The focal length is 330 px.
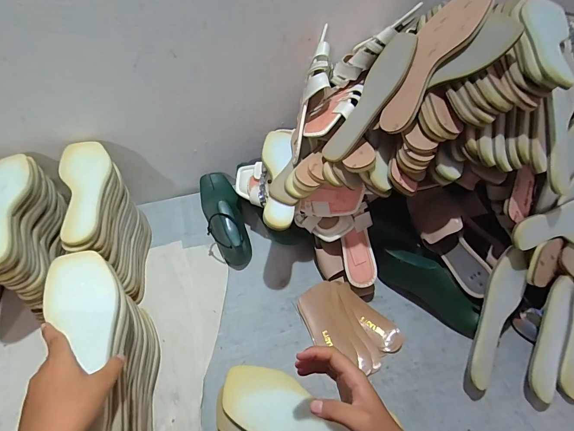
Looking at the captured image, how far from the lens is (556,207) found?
55.5cm

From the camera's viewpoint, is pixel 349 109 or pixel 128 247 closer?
pixel 349 109

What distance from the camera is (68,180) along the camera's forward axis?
1.898ft

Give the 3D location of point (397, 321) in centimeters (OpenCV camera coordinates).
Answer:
(20.4, 19.6, 62.1)

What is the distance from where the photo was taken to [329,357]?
0.368m

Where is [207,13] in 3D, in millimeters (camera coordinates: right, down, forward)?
(-128, -324, 537)

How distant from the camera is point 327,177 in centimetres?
55.1

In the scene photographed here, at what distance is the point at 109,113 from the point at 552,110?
73.2 cm

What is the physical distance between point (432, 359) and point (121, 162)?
2.343 feet

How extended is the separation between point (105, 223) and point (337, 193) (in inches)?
15.76

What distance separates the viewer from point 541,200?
1.852 feet

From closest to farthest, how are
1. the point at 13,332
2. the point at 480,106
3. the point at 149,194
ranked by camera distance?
the point at 480,106 < the point at 13,332 < the point at 149,194

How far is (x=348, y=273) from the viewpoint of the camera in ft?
2.073

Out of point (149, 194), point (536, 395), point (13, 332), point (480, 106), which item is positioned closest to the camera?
point (480, 106)

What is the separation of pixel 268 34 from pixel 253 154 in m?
0.262

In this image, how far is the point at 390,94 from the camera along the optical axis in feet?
1.675

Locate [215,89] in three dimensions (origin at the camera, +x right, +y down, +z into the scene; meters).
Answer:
(-0.136, -0.239, 0.638)

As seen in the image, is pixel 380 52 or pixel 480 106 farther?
pixel 380 52

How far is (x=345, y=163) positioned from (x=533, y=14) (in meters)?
0.348

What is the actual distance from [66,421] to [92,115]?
1.665 feet

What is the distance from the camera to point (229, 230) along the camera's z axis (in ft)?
2.184

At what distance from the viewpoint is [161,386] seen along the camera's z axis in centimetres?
54.7

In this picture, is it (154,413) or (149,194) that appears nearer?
(154,413)
